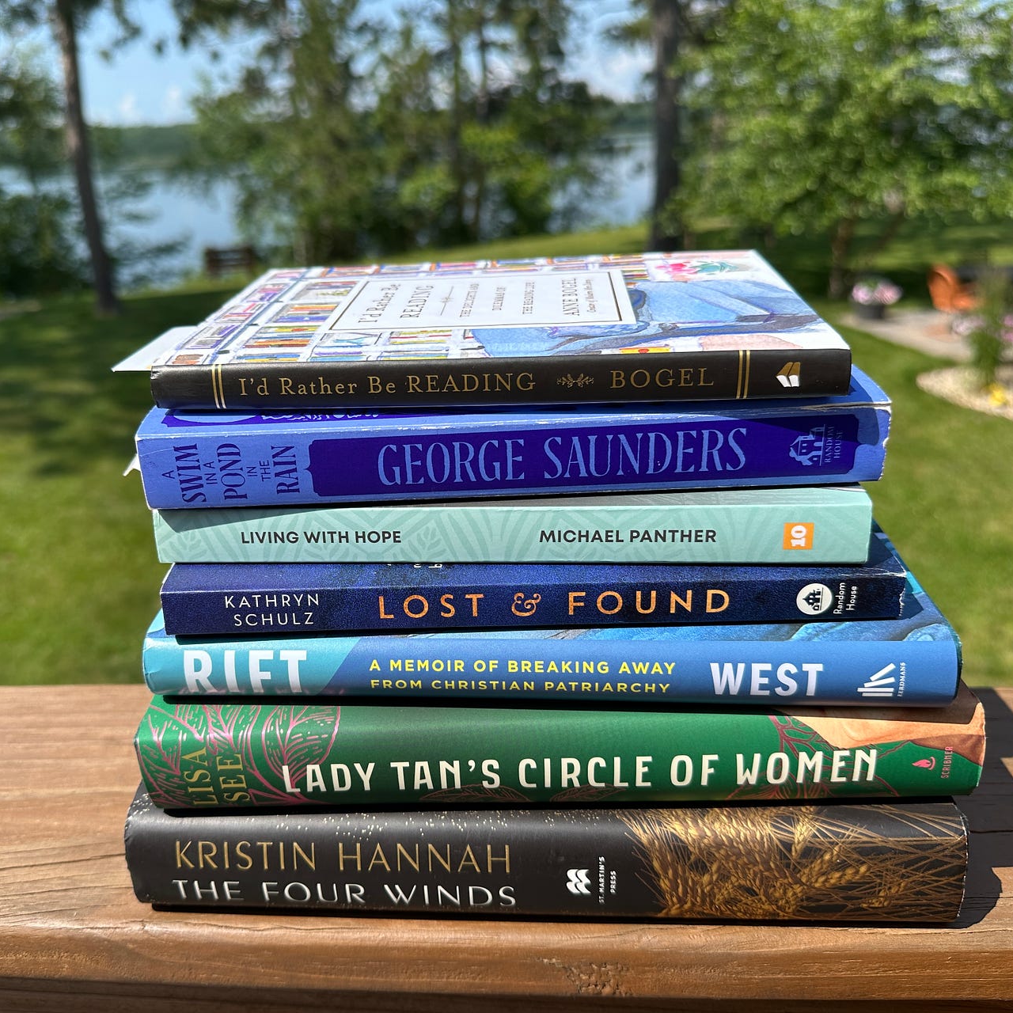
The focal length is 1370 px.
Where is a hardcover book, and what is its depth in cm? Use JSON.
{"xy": [549, 755], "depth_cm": 39.1}
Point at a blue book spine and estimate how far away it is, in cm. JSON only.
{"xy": [586, 665], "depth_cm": 38.9}
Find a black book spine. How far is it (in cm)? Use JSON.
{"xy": [563, 860], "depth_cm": 39.2}
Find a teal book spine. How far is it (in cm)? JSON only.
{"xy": [539, 532], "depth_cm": 39.2}
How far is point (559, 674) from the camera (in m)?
0.390
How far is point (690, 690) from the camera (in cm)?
38.8
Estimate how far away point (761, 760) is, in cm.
38.7
